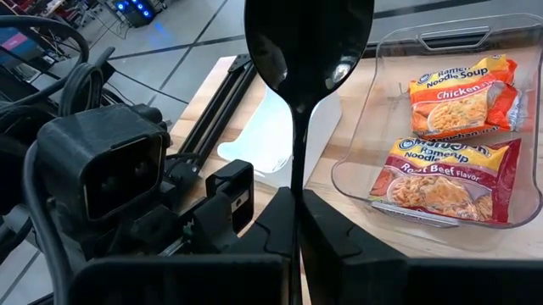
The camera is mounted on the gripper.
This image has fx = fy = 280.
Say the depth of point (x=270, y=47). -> Close to 85 millimeters.
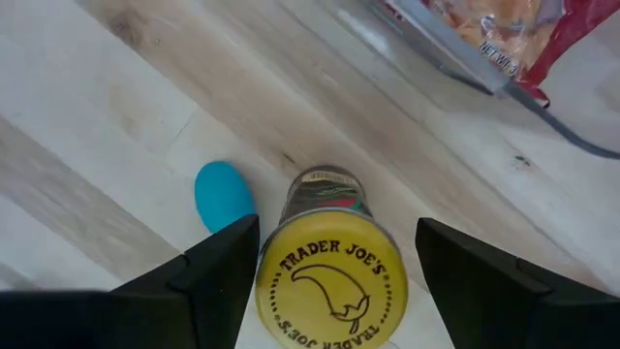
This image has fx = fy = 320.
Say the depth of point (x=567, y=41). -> Close to 151 millimeters.
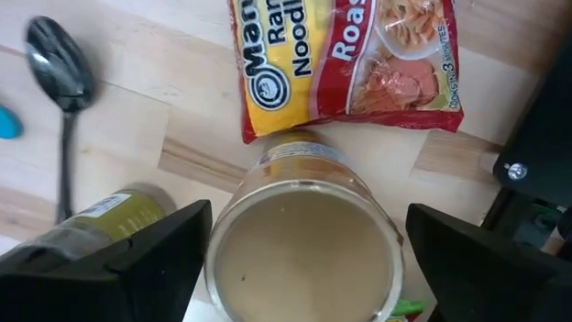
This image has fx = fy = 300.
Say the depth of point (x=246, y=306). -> Close to 91 millimeters.
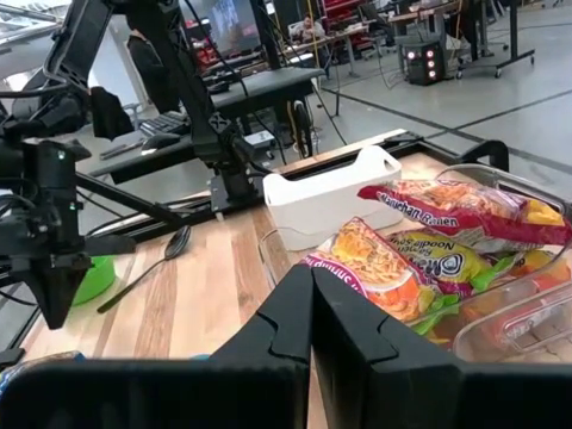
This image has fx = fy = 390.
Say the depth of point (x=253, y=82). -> Close to 1405 millimeters.
